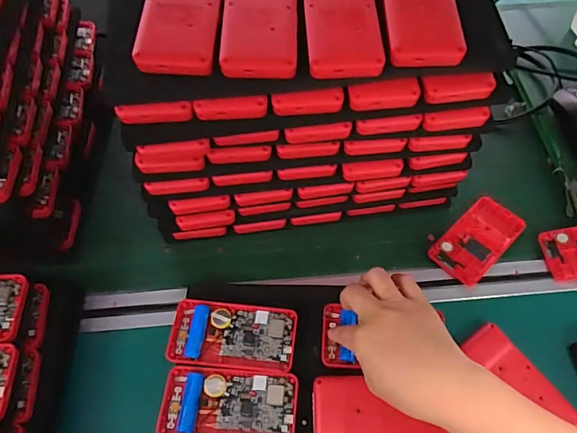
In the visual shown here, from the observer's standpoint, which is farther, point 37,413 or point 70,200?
point 70,200

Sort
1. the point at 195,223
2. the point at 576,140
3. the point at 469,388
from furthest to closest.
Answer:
the point at 576,140, the point at 195,223, the point at 469,388

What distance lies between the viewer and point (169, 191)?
1.452 feet

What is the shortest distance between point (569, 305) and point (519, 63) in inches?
14.64

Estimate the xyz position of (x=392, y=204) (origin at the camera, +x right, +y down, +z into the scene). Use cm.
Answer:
(12.5, -1.4, 51.7)

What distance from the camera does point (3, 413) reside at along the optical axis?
0.366 m

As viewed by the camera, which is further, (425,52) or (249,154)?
(249,154)

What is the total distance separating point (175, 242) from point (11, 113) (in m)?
0.205

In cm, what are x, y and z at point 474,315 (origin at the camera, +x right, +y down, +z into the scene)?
(19.9, 10.6, 45.4)

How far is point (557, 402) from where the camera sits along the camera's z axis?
0.399 metres

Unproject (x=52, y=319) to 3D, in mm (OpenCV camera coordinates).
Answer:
(-227, 101, 437)

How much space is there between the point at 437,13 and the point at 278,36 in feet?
0.450

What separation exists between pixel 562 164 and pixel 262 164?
15.06 inches

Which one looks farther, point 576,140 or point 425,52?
point 576,140

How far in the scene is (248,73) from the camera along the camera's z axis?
14.21 inches

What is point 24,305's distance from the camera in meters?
0.415

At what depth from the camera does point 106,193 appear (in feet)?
1.883

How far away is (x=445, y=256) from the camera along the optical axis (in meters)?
0.487

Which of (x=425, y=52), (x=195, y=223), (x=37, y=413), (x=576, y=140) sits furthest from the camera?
(x=576, y=140)

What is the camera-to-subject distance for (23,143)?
45.1cm

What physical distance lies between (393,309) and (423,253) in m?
0.168

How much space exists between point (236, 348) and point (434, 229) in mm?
265

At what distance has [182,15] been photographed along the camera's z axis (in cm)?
37.4
